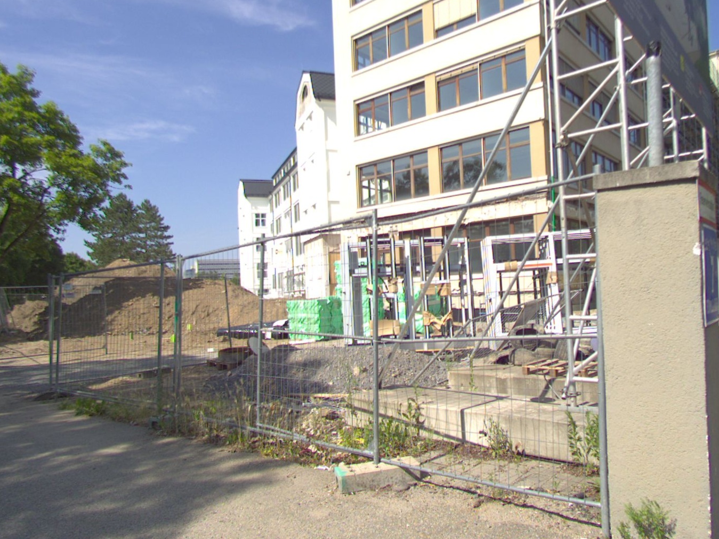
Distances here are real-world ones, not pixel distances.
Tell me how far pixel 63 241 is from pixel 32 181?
10.5 feet

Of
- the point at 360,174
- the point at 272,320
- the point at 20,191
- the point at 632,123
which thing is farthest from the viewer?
the point at 360,174

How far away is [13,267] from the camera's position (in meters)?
69.4

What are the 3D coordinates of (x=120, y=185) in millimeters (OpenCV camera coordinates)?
(-11151, -3840, 25745)

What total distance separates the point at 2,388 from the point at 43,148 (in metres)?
17.1

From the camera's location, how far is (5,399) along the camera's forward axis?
9339 millimetres

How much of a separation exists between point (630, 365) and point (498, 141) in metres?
3.81

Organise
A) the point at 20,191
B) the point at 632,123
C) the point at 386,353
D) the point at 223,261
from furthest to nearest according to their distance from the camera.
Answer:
the point at 20,191
the point at 386,353
the point at 223,261
the point at 632,123

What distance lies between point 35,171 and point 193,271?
2352cm

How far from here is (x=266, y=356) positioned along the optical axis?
992 centimetres

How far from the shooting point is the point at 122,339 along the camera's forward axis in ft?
68.9

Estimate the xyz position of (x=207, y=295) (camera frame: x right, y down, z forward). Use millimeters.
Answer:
(-6836, 1133, 24477)

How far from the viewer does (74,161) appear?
23.6m

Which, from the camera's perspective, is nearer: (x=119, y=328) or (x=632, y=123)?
(x=632, y=123)

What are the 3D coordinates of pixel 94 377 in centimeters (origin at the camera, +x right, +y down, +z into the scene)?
(-569, 228, 1184)

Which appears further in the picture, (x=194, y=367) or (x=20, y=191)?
(x=20, y=191)

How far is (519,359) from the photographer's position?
279 inches

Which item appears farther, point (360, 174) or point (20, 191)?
point (360, 174)

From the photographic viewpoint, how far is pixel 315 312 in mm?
17283

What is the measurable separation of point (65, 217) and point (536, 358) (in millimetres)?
22216

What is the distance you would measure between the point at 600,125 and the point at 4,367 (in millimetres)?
15622

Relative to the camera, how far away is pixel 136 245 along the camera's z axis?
81.5m

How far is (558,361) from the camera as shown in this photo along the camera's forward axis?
649 cm
